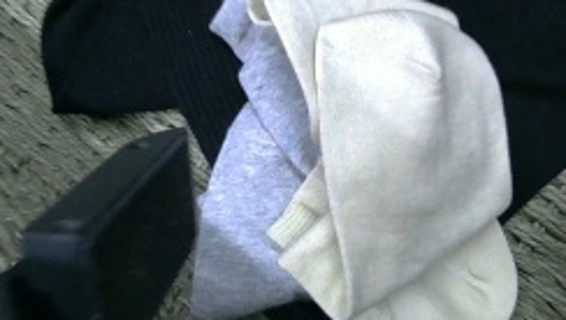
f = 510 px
Roughly how far is the grey sock at pixel (267, 77) from the cream sock at pixel (407, 182) in the actual scene? Measure in cm.
6.9 cm.
Let me know the depth of the grey sock at pixel (267, 77). Measure in cm.
19.6 cm.
Could you estimate how far the cream sock at pixel (407, 182) is from the camera? Measure in cm.
16.4 cm.
Need the closer of pixel (481, 3) and pixel (323, 277) to the camera.
Pixel (323, 277).
the depth at pixel (219, 158)? Measure in cm.
20.9 cm.
Quick one: depth of pixel (434, 100)? Measure in cm.
16.1 cm.
What's the depth to pixel (444, 200)? Measure in cm.
17.2 cm.
